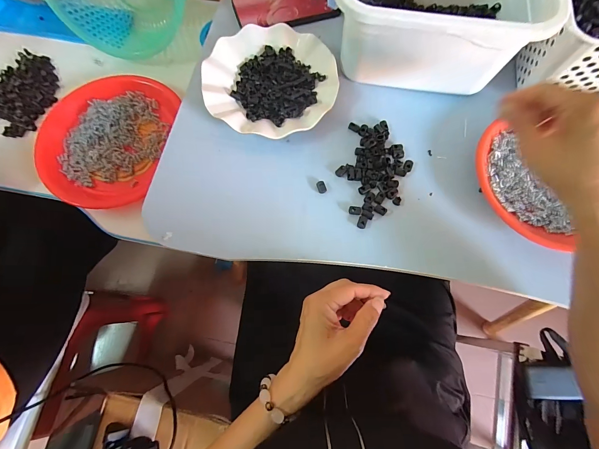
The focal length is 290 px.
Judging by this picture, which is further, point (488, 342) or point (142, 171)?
point (488, 342)

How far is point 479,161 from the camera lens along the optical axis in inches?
14.50

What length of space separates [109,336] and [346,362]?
3.473 ft

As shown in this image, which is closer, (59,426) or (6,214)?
(6,214)

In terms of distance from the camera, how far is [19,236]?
0.501 metres

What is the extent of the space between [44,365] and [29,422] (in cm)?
11.7

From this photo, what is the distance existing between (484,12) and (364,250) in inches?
15.58

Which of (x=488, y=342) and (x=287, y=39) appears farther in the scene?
(x=488, y=342)

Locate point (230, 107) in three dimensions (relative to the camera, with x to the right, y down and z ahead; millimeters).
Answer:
(-94, -159, 393)

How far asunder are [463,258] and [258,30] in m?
0.421

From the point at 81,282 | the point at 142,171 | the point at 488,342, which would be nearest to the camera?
the point at 142,171

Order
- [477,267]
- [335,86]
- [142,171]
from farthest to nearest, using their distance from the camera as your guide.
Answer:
[142,171] → [335,86] → [477,267]

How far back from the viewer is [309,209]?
372 mm

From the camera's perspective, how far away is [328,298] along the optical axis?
0.299 m

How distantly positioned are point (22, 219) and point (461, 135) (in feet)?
2.376

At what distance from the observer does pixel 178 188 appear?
36.5cm

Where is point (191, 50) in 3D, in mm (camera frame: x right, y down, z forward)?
(-197, -317, 524)

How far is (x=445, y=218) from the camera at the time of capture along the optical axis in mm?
367

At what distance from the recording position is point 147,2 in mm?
512

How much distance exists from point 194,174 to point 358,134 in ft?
0.744

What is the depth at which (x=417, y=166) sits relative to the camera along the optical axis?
0.390 meters

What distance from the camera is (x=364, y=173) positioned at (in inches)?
15.02

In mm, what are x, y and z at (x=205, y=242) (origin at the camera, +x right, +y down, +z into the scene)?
(-118, 22, 360)
